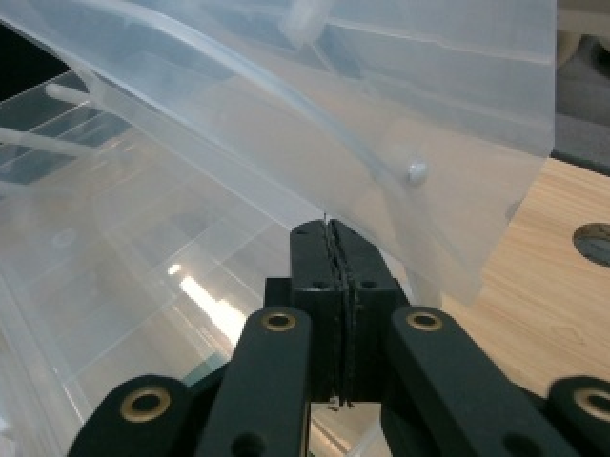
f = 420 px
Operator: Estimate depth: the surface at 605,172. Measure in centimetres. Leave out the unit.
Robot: 123
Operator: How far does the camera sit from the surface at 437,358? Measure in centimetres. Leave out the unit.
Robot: 6
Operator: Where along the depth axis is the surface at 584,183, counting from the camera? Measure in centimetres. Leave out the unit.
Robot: 39
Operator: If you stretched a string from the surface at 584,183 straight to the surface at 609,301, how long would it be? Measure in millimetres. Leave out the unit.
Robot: 132
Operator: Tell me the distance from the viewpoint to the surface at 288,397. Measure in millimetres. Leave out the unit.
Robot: 56
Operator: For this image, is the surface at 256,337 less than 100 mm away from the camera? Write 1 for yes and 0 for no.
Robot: 1
